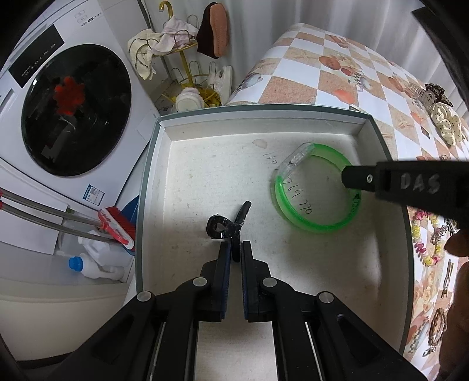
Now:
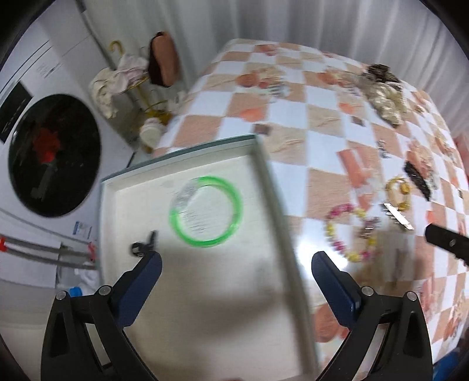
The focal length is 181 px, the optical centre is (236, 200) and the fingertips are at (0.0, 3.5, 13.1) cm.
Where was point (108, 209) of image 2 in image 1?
[162, 162]
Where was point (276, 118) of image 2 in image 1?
[365, 107]
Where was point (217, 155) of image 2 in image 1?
[323, 125]
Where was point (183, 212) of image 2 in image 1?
[287, 183]
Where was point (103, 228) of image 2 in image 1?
[152, 186]
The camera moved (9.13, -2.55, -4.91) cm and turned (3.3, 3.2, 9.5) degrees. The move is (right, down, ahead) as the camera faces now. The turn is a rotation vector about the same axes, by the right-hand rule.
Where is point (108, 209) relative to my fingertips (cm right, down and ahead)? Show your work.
Match in image 1: (162, 162)
Lens distortion: too large to triangulate
Depth by eye: about 19.9 cm
Right of the camera: about -17.1 cm
Down from the camera: about 1.3 cm
From the fingertips = (right, down, depth) - fingertips = (-17.1, 1.3, 19.9) - (0.0, 3.5, 13.1) = (-17.1, -2.2, 6.8) cm
Is that point where the fingertips would close? no
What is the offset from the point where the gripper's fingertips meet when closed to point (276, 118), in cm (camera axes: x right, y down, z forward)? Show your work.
Match in image 1: (365, 107)
Lens distortion: too large to triangulate
Depth by eye: about 24.9 cm
Right of the camera: about 6.0 cm
Down from the camera: about -12.3 cm
From the fingertips = (right, down, depth) - fingertips = (6.0, -12.3, 24.9) - (0.0, 3.5, 13.1) = (6.0, -15.8, 11.8) cm
Is that point where the fingertips would close? no
